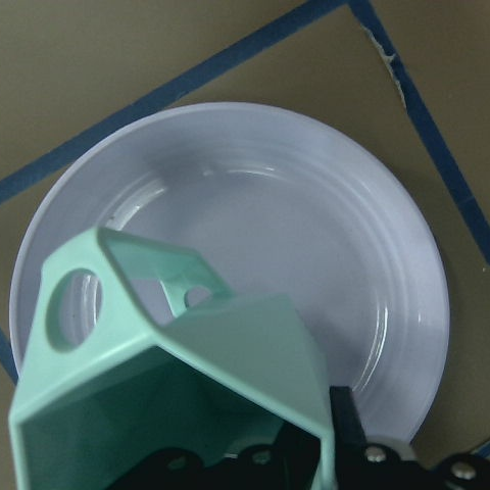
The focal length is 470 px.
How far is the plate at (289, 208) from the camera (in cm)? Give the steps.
Physical size ≈ 19.2 cm
Opposite edges: (34, 216), (447, 295)
Size in the image = √((447 - 34)² + (295 - 216)²) = 420 px
Distance = focal length · physical size / size in the image = 470 · 19.2 / 420 = 21.5 cm
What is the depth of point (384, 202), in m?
0.221
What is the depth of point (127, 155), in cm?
21.6
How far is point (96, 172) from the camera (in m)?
0.216
